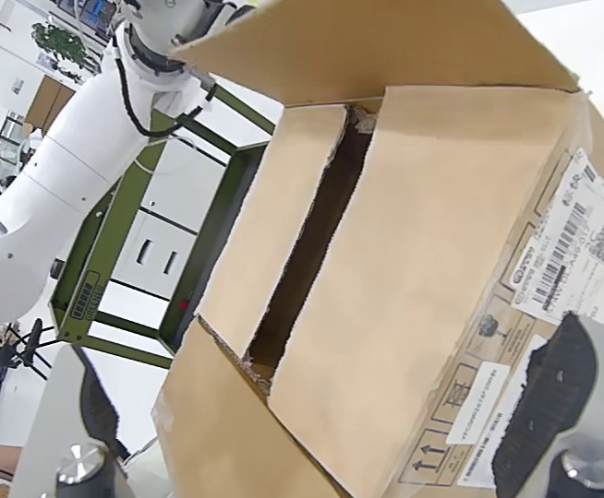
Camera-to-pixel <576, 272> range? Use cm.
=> 24.8 centimeters
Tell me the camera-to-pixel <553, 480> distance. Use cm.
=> 6.4 centimeters
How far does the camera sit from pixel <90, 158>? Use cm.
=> 50.1 centimeters
